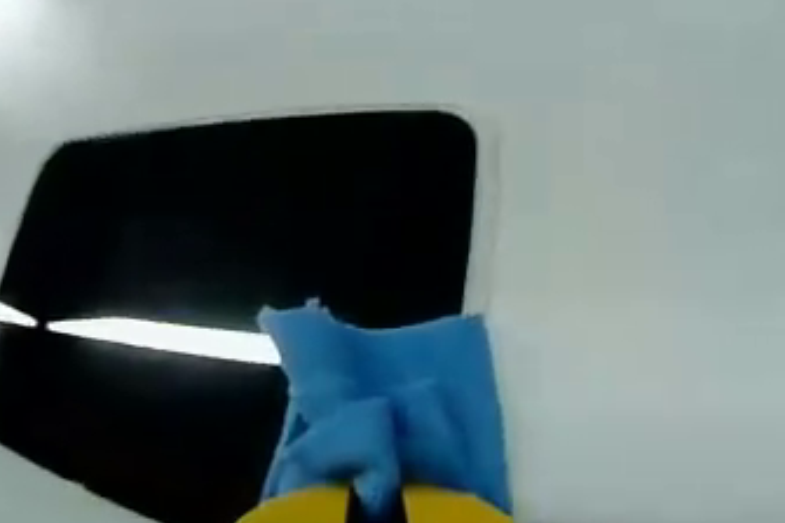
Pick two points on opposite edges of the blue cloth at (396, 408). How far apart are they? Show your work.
True size ≈ 5.2 cm
Edge pixels: (290, 410), (499, 407)
Size in the image = √((499 − 290)² + (410 − 407)²) = 209 px
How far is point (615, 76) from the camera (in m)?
0.166
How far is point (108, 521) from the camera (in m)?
0.153
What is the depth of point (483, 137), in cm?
17.0
